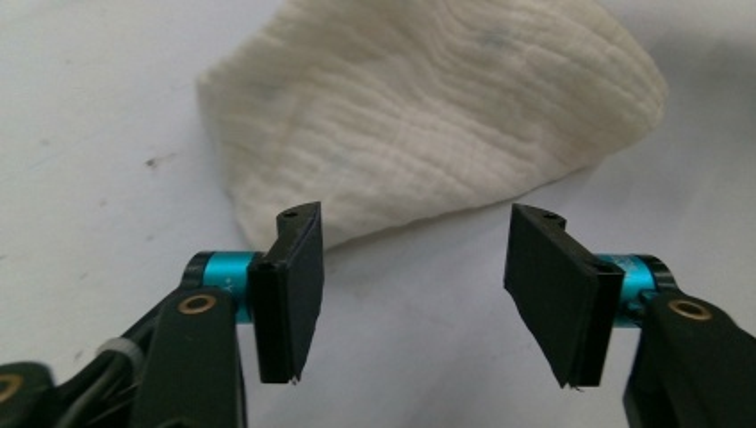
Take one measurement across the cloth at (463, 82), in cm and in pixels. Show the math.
Physical size ≈ 16.2 cm
Endpoints: (218, 147), (632, 38)
Apparent size = √((632 - 218)² + (147 - 38)²) = 428 px
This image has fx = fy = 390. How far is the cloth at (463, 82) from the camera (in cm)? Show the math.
Distance from the camera = focal length · physical size / apparent size = 390 · 16.2 / 428 = 14.8 cm
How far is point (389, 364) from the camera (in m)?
0.132
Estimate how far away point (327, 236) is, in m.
0.143
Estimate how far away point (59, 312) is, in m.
0.139
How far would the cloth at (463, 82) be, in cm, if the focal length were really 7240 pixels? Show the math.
Distance from the camera = focal length · physical size / apparent size = 7240 · 16.2 / 428 = 274.0 cm
